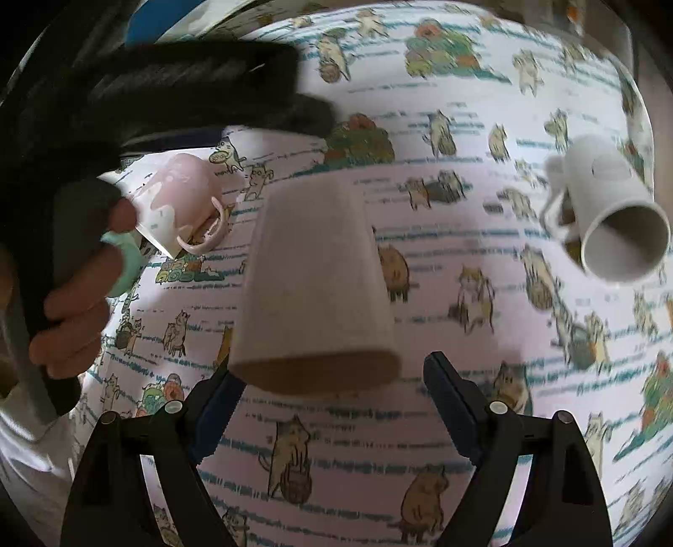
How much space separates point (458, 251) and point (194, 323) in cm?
20.9

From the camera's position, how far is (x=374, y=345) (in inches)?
3.20

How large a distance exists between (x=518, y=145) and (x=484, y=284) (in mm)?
191

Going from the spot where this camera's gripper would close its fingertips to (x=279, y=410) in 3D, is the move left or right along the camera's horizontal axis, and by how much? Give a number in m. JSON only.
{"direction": "left", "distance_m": 0.034}

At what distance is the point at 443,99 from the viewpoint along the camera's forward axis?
7.40 inches

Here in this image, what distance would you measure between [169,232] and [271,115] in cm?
19.4

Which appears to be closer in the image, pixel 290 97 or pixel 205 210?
pixel 290 97

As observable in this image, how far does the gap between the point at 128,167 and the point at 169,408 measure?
36.1cm

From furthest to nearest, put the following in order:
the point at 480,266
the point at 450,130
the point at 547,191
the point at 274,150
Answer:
the point at 274,150 → the point at 450,130 → the point at 547,191 → the point at 480,266

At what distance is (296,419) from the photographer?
0.130 m

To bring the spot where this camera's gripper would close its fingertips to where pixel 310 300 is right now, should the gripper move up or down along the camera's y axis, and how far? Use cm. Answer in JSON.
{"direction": "up", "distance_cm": 3.1}

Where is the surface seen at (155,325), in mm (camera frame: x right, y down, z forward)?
(-172, 39, 199)

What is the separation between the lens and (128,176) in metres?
0.259

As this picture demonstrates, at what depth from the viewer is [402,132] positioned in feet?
0.736

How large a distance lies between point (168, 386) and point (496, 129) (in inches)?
15.32

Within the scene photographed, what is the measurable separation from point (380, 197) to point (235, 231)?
0.461 ft

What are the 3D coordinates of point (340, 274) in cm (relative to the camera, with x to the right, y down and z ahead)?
(0.1, -0.3, 9.6)

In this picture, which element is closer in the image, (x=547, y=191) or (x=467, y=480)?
(x=467, y=480)

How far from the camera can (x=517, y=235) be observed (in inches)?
6.12

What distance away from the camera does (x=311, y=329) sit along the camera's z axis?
85 millimetres

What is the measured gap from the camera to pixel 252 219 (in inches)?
9.36

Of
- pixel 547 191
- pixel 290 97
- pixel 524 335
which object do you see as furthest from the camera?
pixel 547 191

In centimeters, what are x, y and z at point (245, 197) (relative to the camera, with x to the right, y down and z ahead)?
(-10.2, -9.7, 26.5)

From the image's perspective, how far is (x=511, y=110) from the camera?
0.175m

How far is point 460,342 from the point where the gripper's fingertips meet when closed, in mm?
68

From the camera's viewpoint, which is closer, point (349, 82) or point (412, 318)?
point (412, 318)

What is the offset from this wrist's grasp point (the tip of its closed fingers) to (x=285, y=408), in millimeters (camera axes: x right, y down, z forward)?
(-31, 35, 6)
